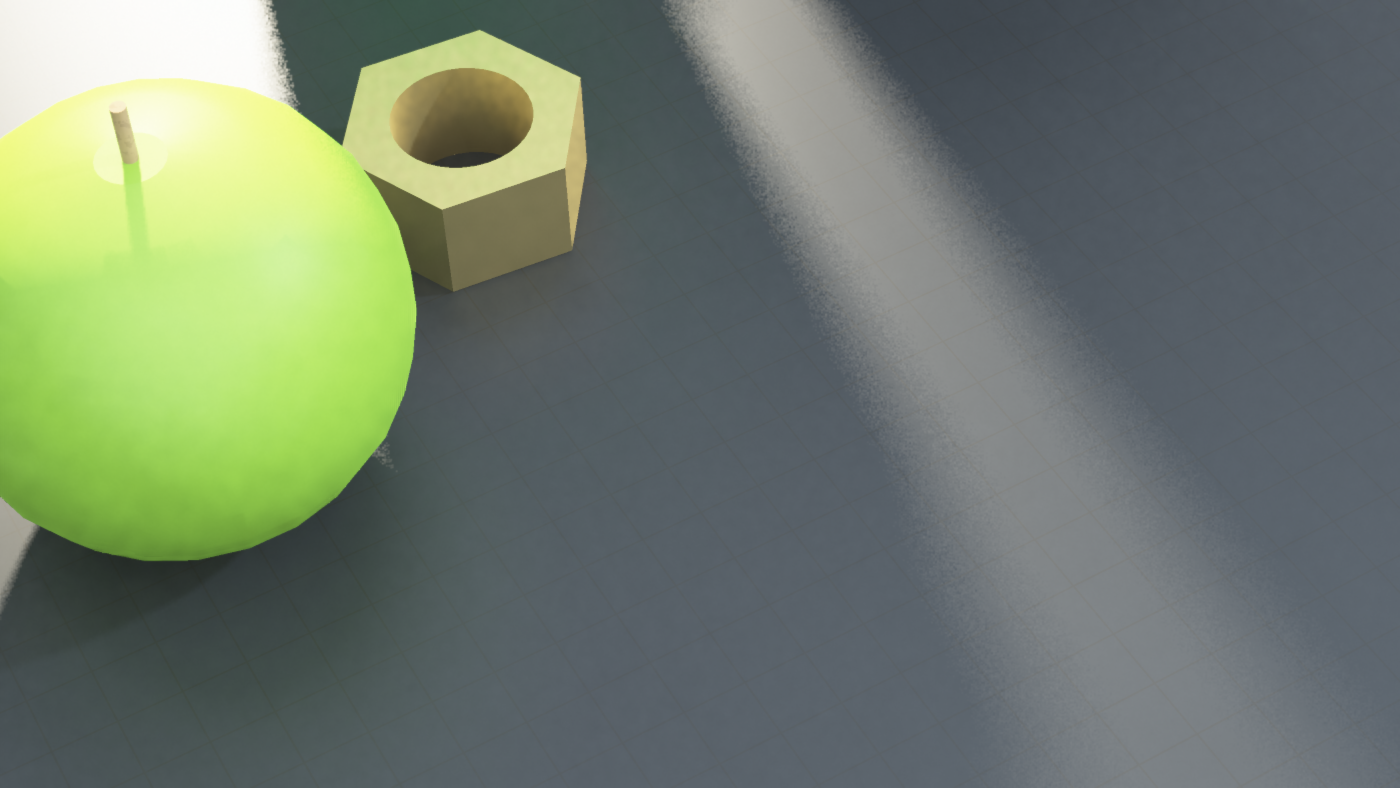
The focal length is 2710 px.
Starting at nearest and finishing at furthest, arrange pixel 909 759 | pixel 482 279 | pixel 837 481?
pixel 909 759
pixel 837 481
pixel 482 279

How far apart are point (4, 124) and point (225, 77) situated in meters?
0.041

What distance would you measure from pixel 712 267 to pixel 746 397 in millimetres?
30

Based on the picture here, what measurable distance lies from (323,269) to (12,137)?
0.053 m

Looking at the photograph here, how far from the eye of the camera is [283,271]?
15.27 inches

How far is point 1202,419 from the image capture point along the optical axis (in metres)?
0.444

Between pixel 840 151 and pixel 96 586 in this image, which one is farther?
pixel 840 151

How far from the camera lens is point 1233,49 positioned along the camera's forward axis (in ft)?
1.645

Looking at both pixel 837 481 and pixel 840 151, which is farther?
pixel 840 151

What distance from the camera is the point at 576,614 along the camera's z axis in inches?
16.58

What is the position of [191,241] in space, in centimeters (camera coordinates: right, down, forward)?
(-7.2, -2.2, 38.4)

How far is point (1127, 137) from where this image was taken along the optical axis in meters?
0.487

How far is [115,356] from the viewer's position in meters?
0.381

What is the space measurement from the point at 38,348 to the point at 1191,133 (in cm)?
21.3

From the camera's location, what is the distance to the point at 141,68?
505mm

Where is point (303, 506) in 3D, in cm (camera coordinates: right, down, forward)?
(-5.9, 1.7, 40.7)

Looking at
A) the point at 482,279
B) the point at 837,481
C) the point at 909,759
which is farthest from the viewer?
the point at 482,279

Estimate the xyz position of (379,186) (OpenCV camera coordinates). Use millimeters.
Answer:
(-54, -35, 458)

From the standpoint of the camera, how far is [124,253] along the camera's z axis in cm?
38.2

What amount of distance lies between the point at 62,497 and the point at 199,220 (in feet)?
0.151

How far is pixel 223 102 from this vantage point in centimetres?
40.4

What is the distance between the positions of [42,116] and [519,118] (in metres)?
0.098

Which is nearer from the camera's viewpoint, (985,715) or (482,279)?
(985,715)
